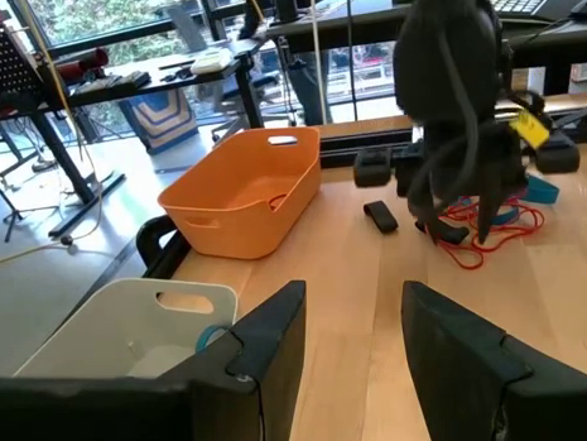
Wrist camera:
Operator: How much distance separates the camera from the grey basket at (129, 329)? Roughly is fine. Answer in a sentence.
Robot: The estimated depth of the grey basket at (129, 329) from the camera is 37 centimetres.
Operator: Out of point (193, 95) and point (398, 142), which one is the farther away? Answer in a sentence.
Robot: Between point (193, 95) and point (398, 142), the more distant from the lens is point (193, 95).
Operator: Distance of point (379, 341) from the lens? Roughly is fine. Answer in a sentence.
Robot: As far as I can tell, point (379, 341) is 33 centimetres from the camera.
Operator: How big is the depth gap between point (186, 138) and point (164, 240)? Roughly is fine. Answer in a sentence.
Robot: Taking point (164, 240) as the reference, point (186, 138) is farther away by 303 centimetres.
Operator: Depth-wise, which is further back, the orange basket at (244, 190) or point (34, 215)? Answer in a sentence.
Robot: From the camera's viewpoint, the farther of the orange basket at (244, 190) and point (34, 215) is point (34, 215).
